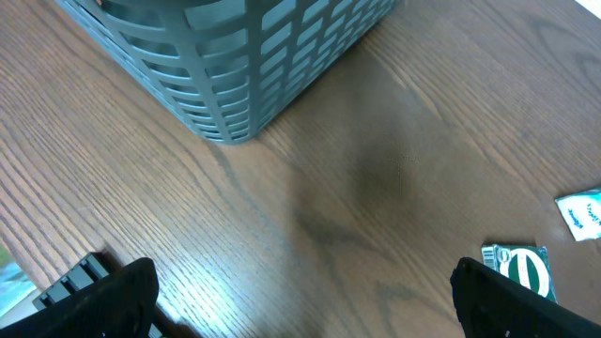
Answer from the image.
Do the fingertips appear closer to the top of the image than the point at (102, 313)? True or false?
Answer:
true
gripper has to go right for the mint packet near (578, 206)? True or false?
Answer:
true
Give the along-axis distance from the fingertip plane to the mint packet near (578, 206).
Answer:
23.2 cm
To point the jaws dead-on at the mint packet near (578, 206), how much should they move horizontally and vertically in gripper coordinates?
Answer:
32.7 cm to the right, 12.3 cm down
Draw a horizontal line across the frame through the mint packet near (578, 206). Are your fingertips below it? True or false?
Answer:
true
